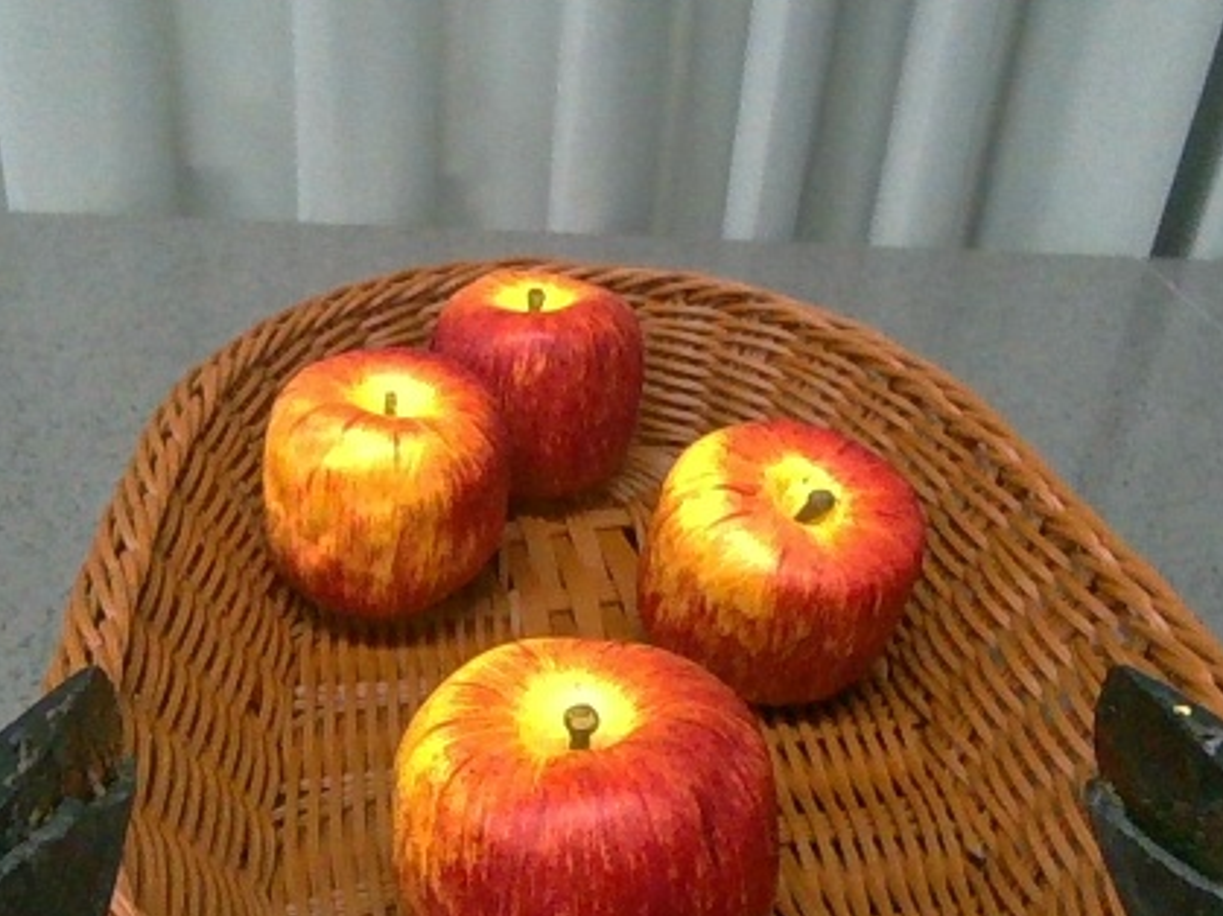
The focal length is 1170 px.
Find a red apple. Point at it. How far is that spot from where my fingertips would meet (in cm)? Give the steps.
Where the fingertips would meet: pixel (586, 685), depth ≈ 10.2 cm
Red apple: pixel (383, 439), depth ≈ 29.5 cm
Ahead = object depth - fingertip depth = 29.5 - 10.2 = 19.3 cm
Right of the fingertips ≈ -3.4 cm
Down from the fingertips ≈ -2.2 cm
Distance = √(ahead² + right² + down²) = √(19.3² + (-3.4)² + (-2.2)²) = 19.7 cm
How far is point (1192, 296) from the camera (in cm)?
60.3
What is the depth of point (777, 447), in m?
0.296
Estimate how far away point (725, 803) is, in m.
0.198
